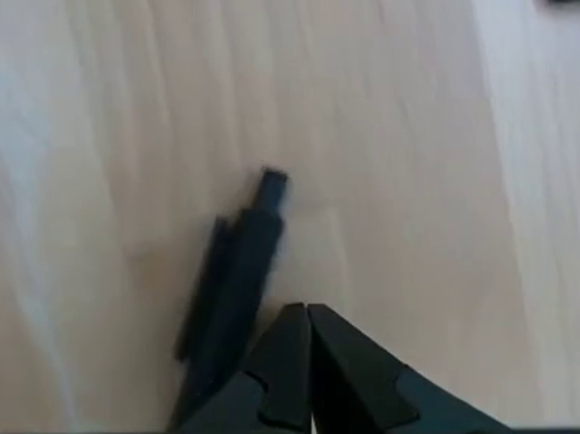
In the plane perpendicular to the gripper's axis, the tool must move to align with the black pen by 15 mm left and 16 mm up.
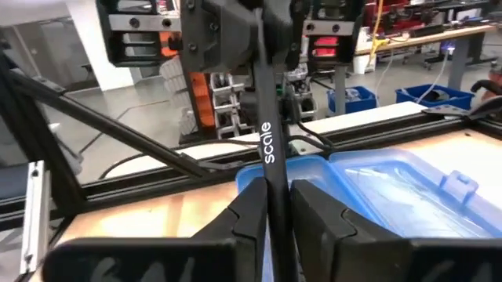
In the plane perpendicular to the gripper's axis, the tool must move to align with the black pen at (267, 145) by 5 mm left and 19 mm up.
